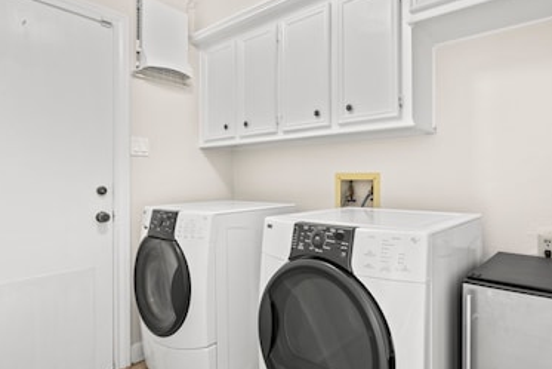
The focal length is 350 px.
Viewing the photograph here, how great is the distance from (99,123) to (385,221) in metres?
1.78

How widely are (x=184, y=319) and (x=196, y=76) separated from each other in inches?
67.3

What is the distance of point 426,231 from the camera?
3.32 feet

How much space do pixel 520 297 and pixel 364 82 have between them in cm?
113

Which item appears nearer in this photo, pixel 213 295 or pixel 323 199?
pixel 213 295

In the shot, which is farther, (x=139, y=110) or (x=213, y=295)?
(x=139, y=110)

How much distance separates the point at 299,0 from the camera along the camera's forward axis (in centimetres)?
192

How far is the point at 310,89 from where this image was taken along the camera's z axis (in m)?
1.94

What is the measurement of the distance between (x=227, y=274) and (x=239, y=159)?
124 cm

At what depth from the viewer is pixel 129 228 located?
7.57ft

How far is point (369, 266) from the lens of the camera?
1082mm

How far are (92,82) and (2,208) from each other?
0.83m

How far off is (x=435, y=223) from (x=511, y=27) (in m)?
1.00

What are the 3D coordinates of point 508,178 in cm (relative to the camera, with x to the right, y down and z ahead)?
(105, -3, 151)

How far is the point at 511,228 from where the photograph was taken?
4.89 ft

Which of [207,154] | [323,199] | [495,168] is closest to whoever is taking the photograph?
[495,168]

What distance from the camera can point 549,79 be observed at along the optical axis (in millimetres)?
1406

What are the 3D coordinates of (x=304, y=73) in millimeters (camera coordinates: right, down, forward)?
(168, -614, 1963)

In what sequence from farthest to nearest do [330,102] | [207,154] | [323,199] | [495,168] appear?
[207,154] → [323,199] → [330,102] → [495,168]

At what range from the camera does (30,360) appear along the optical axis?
1.93 meters

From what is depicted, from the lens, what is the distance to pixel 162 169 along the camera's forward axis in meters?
2.48

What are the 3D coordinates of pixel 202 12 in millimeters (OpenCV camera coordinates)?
(-535, -1280, 2715)
